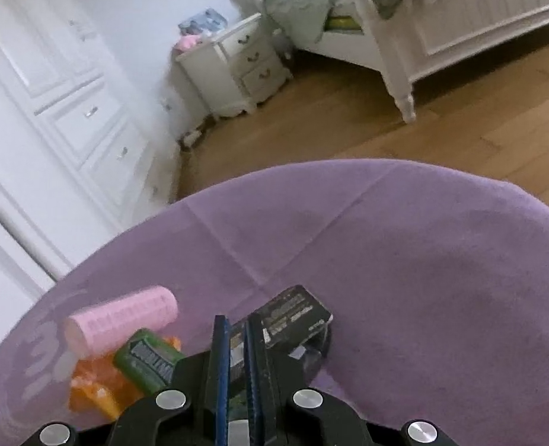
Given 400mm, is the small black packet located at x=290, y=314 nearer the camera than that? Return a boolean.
true
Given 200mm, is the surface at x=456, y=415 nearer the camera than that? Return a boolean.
true
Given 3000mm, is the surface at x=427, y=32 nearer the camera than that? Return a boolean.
true
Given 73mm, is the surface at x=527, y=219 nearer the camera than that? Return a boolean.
false
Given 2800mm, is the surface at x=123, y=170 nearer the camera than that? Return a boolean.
true
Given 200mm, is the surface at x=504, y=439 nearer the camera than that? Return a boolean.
true
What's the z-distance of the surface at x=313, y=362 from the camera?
Maybe 152mm.
